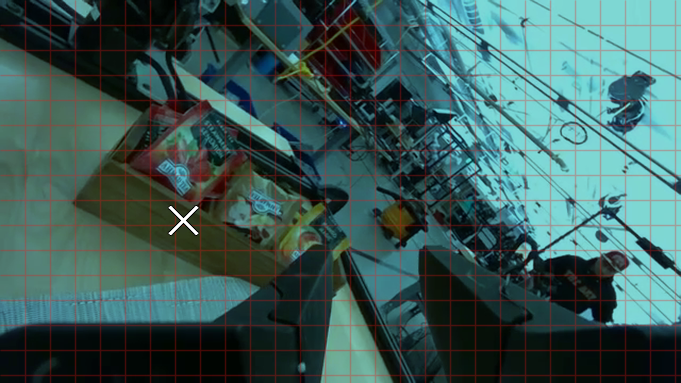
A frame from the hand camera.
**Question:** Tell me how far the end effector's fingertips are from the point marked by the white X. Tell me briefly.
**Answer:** Estimated at 21.8 cm.

